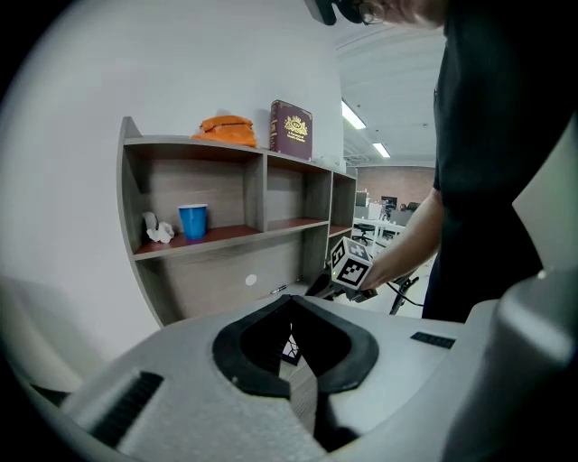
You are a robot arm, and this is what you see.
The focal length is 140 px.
Q: Distance of the point at (x=174, y=222) from the lens? A rough figure will do.
A: 32 cm.
Q: From the camera's point of view, is the point at (x=291, y=187) or the point at (x=290, y=143) farther away?
A: The point at (x=291, y=187).
Q: What's the z-distance of the point at (x=368, y=235) from the camera? A rough figure will do.
A: 376 cm.
Q: Camera distance of the point at (x=188, y=211)? A rough figure will do.
A: 26 cm.
Q: What's the z-distance of the point at (x=164, y=279) from the camera? A rough figure will do.
A: 32 cm.
Q: Depth reading at the point at (x=205, y=112)? A rough figure will do.
A: 29 cm.
